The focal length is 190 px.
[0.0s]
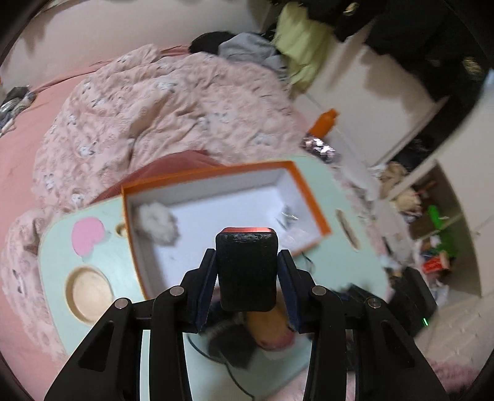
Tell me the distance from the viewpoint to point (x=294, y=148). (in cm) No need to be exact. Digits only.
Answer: 71
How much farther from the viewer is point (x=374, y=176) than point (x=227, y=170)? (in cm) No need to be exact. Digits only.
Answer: 46
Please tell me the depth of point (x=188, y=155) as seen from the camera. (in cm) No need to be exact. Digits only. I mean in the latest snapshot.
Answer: 35
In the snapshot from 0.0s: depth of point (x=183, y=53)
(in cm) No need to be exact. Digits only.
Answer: 82
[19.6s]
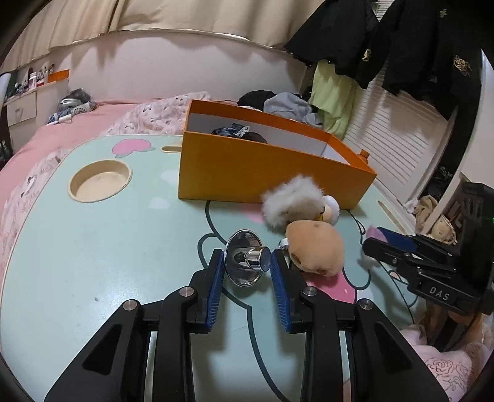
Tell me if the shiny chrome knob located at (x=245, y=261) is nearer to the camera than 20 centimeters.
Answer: Yes
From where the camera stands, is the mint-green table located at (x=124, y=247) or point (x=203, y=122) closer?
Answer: mint-green table located at (x=124, y=247)
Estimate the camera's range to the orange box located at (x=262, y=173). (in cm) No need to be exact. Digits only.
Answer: 17
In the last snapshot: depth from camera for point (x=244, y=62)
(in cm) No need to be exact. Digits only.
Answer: 108
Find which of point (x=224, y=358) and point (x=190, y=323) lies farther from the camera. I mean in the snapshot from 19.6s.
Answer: point (x=224, y=358)
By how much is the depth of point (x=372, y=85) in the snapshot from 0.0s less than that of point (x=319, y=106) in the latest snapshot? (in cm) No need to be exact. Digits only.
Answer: 42
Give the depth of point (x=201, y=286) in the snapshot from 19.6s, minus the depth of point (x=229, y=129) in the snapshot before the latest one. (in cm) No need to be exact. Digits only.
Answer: -56
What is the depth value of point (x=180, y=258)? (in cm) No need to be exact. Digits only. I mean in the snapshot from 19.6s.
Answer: 13
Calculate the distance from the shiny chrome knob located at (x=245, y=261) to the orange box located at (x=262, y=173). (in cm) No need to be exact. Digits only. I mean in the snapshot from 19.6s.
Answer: 9
